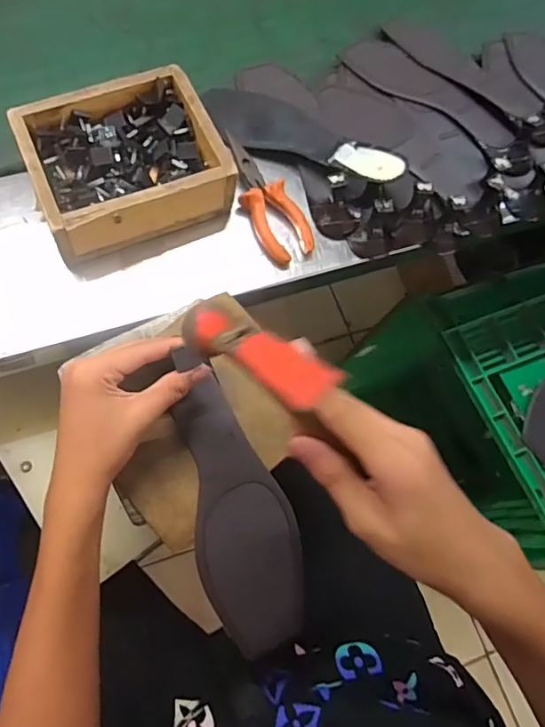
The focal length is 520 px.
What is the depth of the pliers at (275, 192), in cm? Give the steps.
Edges: (224, 132), (291, 259)
Actual span parallel to the image plane ≈ 14.8 cm
Apparent span = √((291 − 224)² + (259 − 132)²) = 144 px
Distance = focal length × actual span / apparent span = 520 × 14.8 / 144 = 53.4 cm
